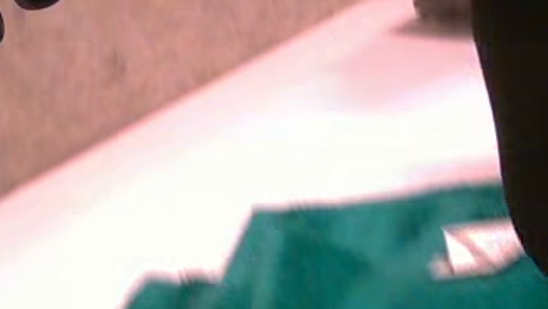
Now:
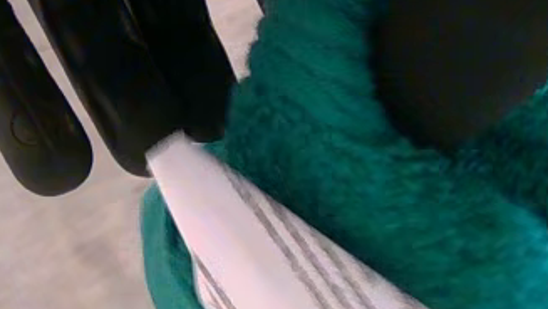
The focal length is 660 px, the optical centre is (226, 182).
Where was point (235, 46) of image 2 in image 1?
out of view
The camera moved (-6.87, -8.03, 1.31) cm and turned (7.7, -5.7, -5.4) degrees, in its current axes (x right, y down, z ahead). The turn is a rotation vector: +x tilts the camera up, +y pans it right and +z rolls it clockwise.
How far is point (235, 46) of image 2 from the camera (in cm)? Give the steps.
Same point in image 1: out of view, so can't triangulate
Estimated depth: about 74.1 cm
